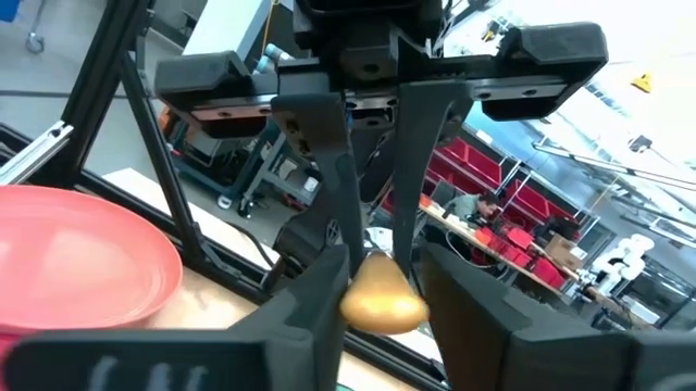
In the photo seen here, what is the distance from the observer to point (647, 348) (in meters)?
0.034

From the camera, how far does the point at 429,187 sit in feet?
11.640

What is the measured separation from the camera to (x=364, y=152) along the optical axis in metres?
0.441

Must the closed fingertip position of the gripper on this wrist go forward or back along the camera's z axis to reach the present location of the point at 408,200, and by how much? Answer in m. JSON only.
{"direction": "forward", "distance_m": 0.028}

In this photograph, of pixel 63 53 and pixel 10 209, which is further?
pixel 63 53

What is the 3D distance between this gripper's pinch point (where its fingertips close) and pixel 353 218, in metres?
0.031

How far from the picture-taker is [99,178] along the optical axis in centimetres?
57.0

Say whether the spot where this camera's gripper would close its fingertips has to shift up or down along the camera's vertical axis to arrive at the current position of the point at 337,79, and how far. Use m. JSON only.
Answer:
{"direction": "up", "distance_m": 0.068}

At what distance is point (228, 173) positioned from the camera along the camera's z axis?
9.558 ft

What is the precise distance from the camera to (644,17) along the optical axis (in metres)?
3.223

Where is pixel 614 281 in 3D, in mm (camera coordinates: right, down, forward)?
(2071, 664, 2726)

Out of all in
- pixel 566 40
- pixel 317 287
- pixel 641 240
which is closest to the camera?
pixel 317 287

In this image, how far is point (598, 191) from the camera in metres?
3.965

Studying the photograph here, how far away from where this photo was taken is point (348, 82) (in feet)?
0.508

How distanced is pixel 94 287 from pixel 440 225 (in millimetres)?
2892

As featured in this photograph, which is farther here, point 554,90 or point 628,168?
point 628,168

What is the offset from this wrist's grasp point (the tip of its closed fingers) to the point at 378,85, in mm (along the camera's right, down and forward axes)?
(2, -69, 48)

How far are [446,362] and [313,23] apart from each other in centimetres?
12.7

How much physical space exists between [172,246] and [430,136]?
0.475 metres

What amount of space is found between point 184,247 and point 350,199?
1.534 feet

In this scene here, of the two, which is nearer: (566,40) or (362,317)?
(362,317)

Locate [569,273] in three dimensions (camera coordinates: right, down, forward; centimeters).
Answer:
(198.7, 69.2, 317.1)

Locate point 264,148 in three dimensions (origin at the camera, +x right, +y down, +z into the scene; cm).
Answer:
(-70.4, -40.2, 288.5)

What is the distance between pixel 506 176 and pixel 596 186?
109.7 cm

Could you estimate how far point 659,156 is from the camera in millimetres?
3629

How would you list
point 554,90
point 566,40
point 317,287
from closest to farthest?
point 317,287, point 566,40, point 554,90

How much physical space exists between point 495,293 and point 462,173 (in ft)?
12.863
